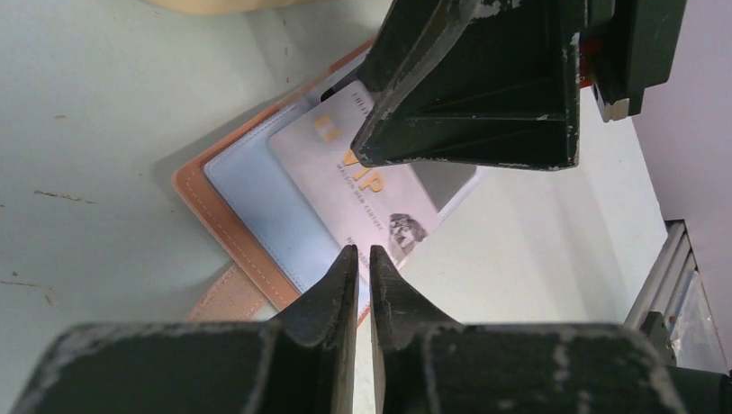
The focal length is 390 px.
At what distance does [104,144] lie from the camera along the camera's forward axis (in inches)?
5.31

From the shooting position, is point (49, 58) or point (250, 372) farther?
point (49, 58)

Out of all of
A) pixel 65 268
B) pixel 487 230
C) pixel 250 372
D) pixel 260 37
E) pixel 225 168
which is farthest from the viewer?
pixel 487 230

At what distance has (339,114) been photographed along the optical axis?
182 millimetres

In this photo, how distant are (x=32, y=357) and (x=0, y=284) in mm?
24

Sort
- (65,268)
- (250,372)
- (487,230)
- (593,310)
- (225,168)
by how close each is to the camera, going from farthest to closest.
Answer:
(593,310)
(487,230)
(225,168)
(65,268)
(250,372)

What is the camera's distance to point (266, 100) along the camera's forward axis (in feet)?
0.58

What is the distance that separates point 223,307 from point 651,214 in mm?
530

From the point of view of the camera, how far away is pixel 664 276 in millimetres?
470

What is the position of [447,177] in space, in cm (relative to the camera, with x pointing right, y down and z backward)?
(4.5, -1.6, -21.1)

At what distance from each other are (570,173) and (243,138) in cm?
31.1

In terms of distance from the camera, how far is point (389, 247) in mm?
194

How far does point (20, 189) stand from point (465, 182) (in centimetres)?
19.0

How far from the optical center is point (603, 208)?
1.287ft

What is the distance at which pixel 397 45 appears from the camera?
6.42 inches

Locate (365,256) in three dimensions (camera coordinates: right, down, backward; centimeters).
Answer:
(0.0, 2.3, -18.5)

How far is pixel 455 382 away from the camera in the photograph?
3.0 cm

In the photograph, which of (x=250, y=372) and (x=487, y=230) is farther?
(x=487, y=230)

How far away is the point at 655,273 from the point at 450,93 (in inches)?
18.71

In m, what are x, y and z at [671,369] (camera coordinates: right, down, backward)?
(0.276, 0.147, -0.345)

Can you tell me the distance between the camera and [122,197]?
0.445 feet

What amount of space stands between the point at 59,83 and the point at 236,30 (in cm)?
7.3

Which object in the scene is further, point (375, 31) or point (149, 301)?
point (375, 31)
